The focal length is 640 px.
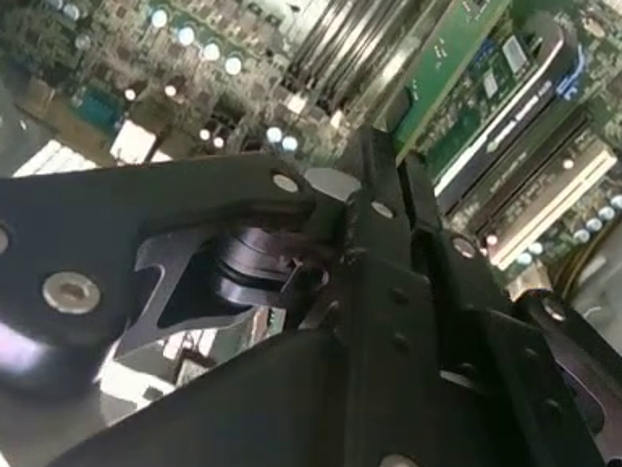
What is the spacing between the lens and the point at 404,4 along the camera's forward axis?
0.291 m

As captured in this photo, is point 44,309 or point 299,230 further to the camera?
point 299,230

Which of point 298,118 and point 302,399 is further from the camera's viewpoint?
point 298,118

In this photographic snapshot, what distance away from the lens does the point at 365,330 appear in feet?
0.279

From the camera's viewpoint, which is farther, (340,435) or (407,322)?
(407,322)

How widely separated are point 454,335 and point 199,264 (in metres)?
0.046

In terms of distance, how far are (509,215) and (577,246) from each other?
1.71 inches

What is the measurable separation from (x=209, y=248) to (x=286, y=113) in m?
0.228

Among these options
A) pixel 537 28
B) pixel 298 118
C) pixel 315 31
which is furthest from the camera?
pixel 298 118

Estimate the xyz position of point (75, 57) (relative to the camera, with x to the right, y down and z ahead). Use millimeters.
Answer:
(-121, -91, 331)

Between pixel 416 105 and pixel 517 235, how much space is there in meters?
0.193

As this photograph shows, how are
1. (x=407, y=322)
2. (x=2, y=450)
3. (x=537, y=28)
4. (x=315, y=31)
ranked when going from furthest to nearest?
(x=315, y=31)
(x=537, y=28)
(x=407, y=322)
(x=2, y=450)

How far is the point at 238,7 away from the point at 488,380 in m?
0.253

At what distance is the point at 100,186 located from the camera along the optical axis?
0.094 meters

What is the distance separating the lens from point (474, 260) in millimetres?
128

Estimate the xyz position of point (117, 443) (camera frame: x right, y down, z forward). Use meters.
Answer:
(-0.019, 0.021, 0.066)

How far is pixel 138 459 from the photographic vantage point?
0.213ft

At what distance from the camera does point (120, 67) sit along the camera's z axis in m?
0.330

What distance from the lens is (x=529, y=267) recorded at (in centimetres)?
36.1

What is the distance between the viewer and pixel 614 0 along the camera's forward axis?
0.885ft

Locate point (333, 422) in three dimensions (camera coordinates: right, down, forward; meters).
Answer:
(0.003, 0.022, 0.074)

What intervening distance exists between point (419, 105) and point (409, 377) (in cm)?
10.1

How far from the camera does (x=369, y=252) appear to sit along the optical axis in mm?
103
